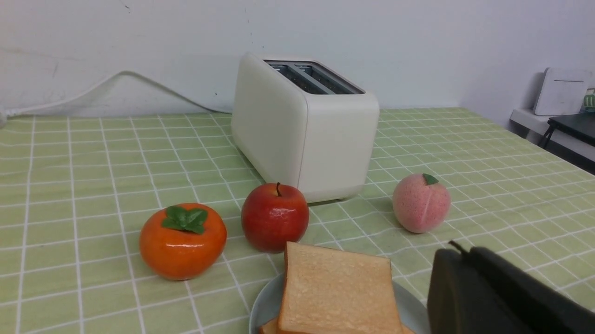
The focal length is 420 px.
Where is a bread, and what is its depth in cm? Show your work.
Location: (337, 287)
Opposite edges: (284, 288), (393, 288)
Size in pixels = 393 − 284 = 109 px
Physical size ≈ 10.9 cm
Depth = focal length × physical size / size in pixels = 420 × 10.9 / 109 = 42.0 cm
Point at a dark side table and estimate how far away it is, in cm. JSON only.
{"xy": [573, 127], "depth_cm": 118.7}
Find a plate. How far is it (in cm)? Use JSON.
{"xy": [411, 309], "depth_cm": 43.4}
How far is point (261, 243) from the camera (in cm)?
46.3
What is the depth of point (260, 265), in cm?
46.2
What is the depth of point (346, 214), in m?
0.586
